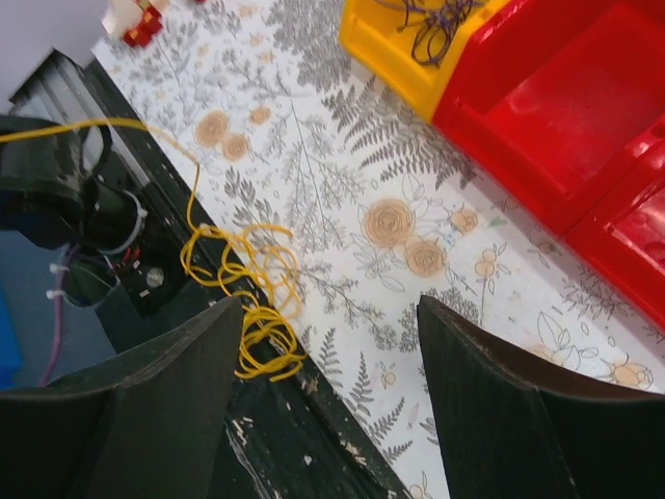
The camera is separated from pixel (x=231, y=402) by 330 mm.
The estimated depth of pixel (x=440, y=88) from the camera is 280 mm.
Seen from the camera, pixel (x=389, y=356) lies at a depth of 294 mm.
From pixel (x=185, y=233) to pixel (x=389, y=356) it is 230 mm.
The distance between the lens and pixel (x=615, y=363) is 245 mm.
